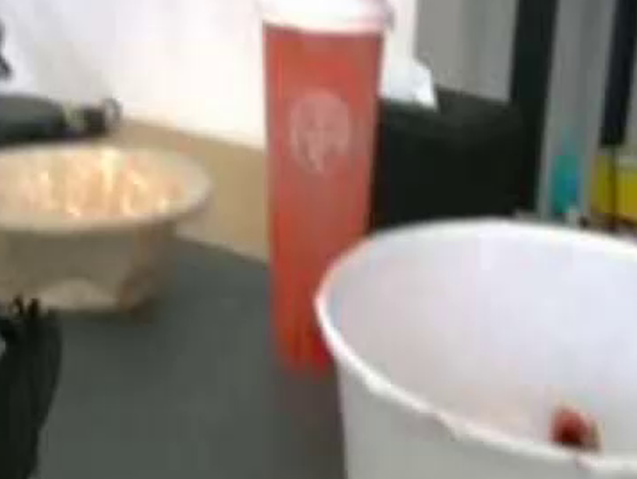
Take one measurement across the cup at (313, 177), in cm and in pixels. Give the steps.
True span ≈ 6.7 cm
Edge pixels: (268, 177), (372, 177)
Span in the image = 372 - 268 = 104 px
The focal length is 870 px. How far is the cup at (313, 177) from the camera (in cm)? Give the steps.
Depth = focal length × true span / span in the image = 870 × 6.7 / 104 = 56.0 cm
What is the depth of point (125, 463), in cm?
48.1
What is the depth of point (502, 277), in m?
0.53
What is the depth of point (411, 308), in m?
0.51
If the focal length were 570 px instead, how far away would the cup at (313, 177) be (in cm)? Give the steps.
Depth = focal length × true span / span in the image = 570 × 6.7 / 104 = 36.7 cm
